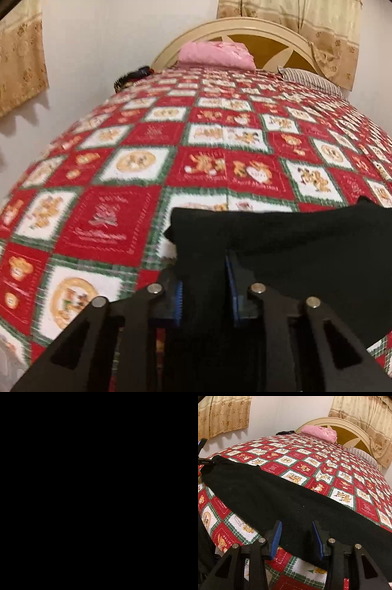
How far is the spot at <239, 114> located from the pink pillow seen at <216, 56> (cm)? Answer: The distance is about 104.6 cm.
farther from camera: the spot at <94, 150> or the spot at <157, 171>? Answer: Probably the spot at <94, 150>.
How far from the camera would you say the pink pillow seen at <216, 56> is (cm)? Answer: About 103.3 cm from the camera.
